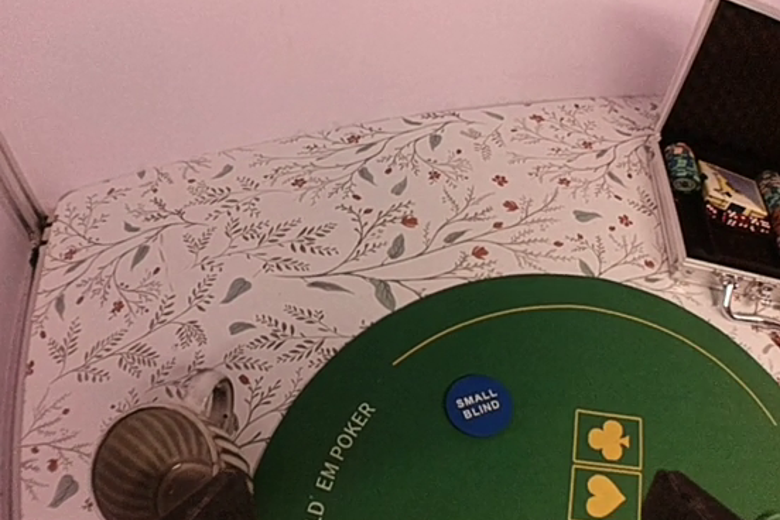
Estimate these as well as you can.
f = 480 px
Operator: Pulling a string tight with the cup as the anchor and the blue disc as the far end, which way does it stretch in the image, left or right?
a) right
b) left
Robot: a)
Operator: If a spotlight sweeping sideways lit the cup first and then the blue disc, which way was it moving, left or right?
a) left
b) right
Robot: b)
